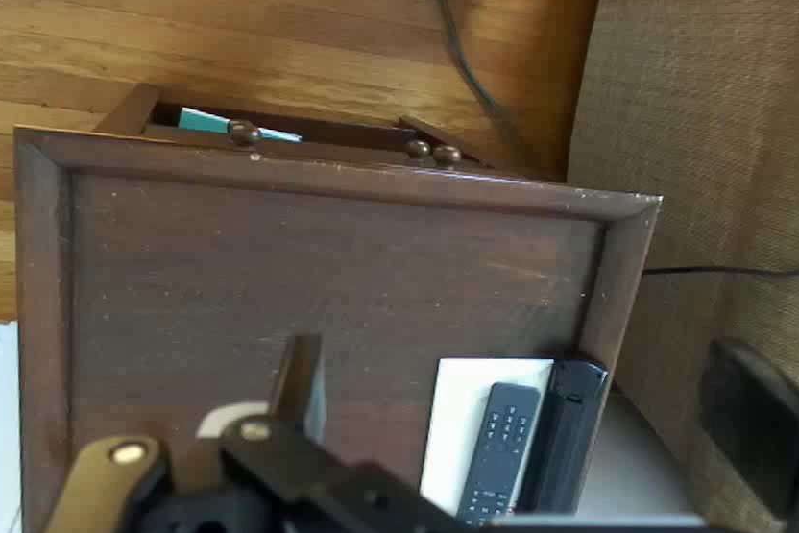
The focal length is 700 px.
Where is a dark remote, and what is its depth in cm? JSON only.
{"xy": [500, 447], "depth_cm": 62.7}
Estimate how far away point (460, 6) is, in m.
1.193
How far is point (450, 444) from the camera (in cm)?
63.3
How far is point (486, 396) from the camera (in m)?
0.622
